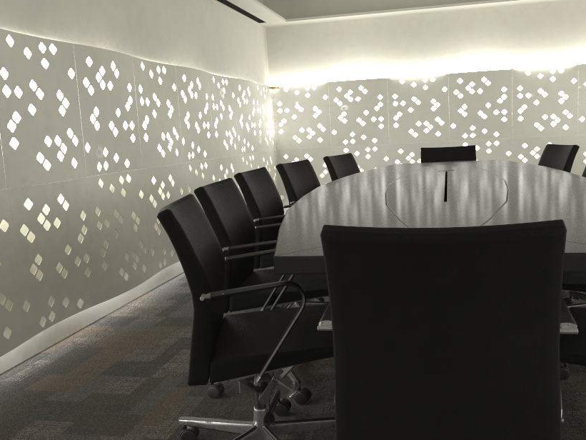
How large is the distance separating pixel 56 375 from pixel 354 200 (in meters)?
1.40

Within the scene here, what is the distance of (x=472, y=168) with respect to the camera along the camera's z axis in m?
3.74

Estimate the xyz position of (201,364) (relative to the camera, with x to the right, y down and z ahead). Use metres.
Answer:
(-0.23, 0.36, 1.58)

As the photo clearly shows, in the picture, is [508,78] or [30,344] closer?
[30,344]

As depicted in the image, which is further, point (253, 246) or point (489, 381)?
point (253, 246)

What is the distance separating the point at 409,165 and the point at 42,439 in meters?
3.01

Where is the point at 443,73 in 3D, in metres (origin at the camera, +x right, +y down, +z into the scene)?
(1.50, -1.46, 6.26)

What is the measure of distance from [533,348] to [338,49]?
571cm

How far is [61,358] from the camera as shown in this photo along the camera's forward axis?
9.21 feet

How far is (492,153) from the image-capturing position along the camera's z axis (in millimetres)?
6137

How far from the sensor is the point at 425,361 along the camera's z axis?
1.14 meters

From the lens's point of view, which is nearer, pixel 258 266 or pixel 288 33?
pixel 258 266

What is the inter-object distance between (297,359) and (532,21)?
17.9 ft

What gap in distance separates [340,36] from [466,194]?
14.6 ft

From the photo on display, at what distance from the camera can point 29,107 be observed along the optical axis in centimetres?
289

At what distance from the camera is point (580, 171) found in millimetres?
5958

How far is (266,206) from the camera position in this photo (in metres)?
3.10

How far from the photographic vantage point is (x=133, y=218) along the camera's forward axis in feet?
12.4

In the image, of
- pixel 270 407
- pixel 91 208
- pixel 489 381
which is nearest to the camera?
pixel 489 381

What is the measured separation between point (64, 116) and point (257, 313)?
5.41 ft

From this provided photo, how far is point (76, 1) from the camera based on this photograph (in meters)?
3.27

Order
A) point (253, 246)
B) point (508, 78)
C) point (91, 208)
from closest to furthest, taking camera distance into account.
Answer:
point (253, 246), point (91, 208), point (508, 78)

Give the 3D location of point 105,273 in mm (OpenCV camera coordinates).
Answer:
(-977, 282, 3349)
